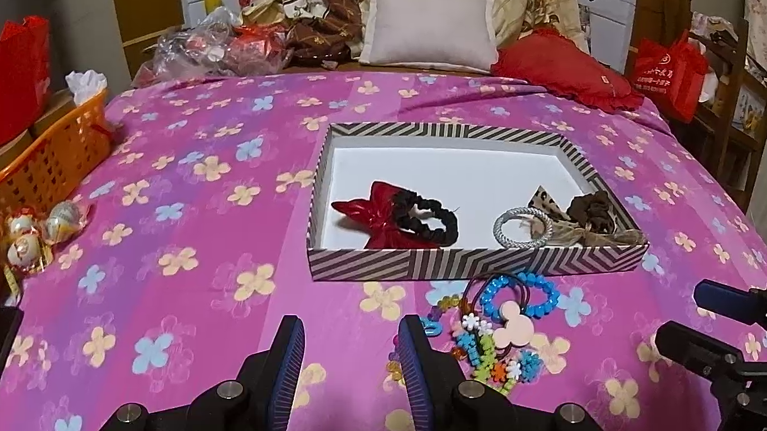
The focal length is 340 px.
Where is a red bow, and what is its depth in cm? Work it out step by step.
Pixel: (380, 219)
Endpoints: (344, 215), (455, 215)
Apparent size = 455 - 344 = 111 px
Physical size: about 10.4 cm
Depth = focal length * physical size / apparent size = 340 * 10.4 / 111 = 31.9 cm
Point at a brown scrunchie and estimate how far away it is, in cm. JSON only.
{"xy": [592, 207], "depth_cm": 27.8}
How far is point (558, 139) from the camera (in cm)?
40.4
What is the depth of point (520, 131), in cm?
40.4
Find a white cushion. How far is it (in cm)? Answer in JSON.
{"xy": [431, 24], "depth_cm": 83.1}
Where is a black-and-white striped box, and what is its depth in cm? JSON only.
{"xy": [475, 260], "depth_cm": 25.3}
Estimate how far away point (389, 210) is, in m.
0.301
